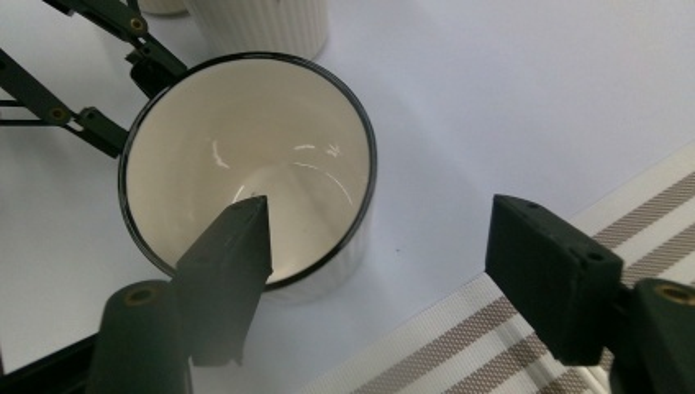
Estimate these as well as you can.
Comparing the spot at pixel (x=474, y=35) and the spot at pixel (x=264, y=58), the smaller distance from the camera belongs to the spot at pixel (x=264, y=58).
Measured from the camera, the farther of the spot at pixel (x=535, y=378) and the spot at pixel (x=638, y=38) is the spot at pixel (x=638, y=38).
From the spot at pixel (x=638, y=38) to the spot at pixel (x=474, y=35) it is 11.5cm.
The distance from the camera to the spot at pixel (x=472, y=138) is 22.8cm.
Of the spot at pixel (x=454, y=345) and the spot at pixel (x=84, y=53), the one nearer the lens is the spot at pixel (x=454, y=345).
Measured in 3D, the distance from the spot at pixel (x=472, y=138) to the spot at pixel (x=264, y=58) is 14.6cm.
